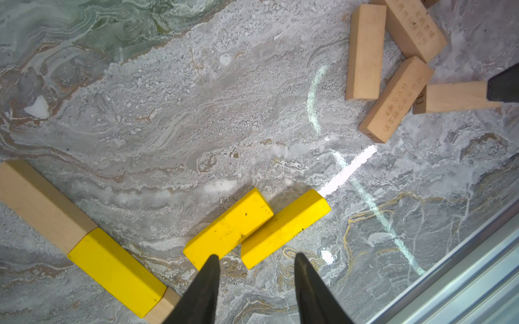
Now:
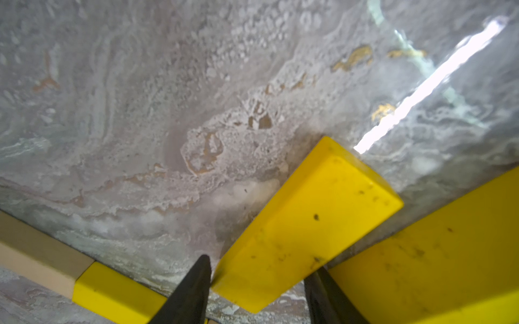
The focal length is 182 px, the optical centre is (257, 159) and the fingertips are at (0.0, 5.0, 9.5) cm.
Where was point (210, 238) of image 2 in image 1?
[194, 211]
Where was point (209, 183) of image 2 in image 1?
[204, 178]
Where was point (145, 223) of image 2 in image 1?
[157, 198]
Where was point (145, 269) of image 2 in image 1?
[137, 235]
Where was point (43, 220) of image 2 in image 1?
[77, 189]
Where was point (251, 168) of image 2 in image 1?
[226, 173]
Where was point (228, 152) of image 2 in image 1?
[218, 164]
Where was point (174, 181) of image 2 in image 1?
[187, 174]
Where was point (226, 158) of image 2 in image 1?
[216, 167]
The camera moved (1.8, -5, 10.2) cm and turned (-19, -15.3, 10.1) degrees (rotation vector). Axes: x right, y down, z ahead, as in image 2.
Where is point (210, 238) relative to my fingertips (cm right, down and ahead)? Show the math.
In image 1: (194, 211)
Lens distortion: small
With the camera's turn undone = (194, 211) rotated by (19, 15.3, -10.1) degrees = (251, 153)
Disparity in y = 153 − 238 = -85 px
Pixels from centre = 153 − 159 = -6 px
Depth = (focal length × move down − pixels from centre × move ahead) / disparity = (182 × (-5) − (-6) × 10.2) / (-85) = (-910 − (-61.2)) / (-85) = -848.8 / (-85) = 10.0 cm
Right of the camera ≈ -2.6 cm
Down from the camera ≈ 4.1 cm
From the fingertips = (right, down, depth) − fingertips = (-2.6, 4.1, 10.0) − (0.0, 5.0, 9.5) = (-2.6, -0.9, 0.5) cm
Between the fingers? maybe
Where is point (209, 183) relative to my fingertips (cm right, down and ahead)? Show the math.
In image 1: (204, 178)
Lens distortion: small
With the camera's turn undone = (204, 178) rotated by (19, 15.3, -10.1) degrees = (253, 122)
Disparity in y = 122 − 183 = -61 px
Pixels from centre = 122 − 159 = -37 px
Depth = (focal length × move down − pixels from centre × move ahead) / disparity = (182 × (-5) − (-37) × 10.2) / (-61) = (-910 − (-377.4)) / (-61) = -532.6 / (-61) = 8.7 cm
Right of the camera = (x − centre x) × depth / focal length = (209 − 257) × 8.7 / 182 = -2.3 cm
Down from the camera = (y − centre y) × depth / focal length = (183 − 159) × 8.7 / 182 = 1.1 cm
From the fingertips = (right, down, depth) − fingertips = (-2.3, 1.1, 8.7) − (0.0, 5.0, 9.5) = (-2.3, -3.9, -0.8) cm
Between the fingers? no
